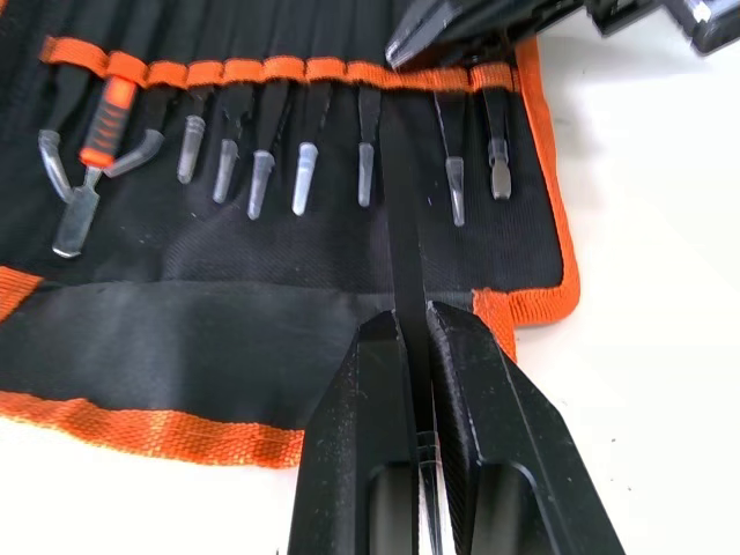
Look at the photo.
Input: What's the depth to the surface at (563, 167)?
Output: Approx. 15.4 centimetres.
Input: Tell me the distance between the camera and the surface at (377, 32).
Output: Approx. 18.1 centimetres.
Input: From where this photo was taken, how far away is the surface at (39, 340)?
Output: Approx. 12.4 centimetres.
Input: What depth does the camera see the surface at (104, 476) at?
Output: Approx. 11.1 centimetres.
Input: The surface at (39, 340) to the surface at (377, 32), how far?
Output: Approx. 15.9 centimetres.
